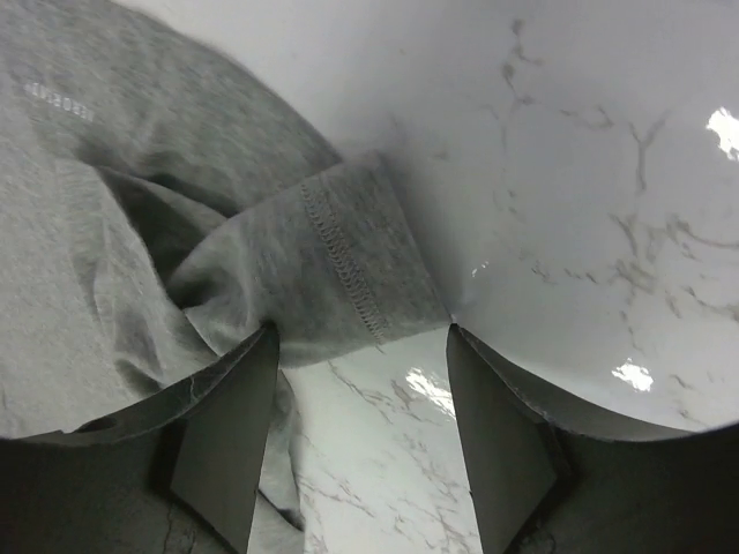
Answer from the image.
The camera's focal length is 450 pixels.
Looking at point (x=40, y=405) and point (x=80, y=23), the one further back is point (x=40, y=405).
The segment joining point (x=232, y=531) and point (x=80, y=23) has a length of 7.7 in.
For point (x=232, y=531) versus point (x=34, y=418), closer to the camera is point (x=232, y=531).
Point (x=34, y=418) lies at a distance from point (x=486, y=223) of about 17.7 in.
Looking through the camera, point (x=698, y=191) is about 4.1 in away.
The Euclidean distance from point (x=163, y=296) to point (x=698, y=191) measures 6.3 in.
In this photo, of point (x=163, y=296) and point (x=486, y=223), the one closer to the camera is point (x=486, y=223).
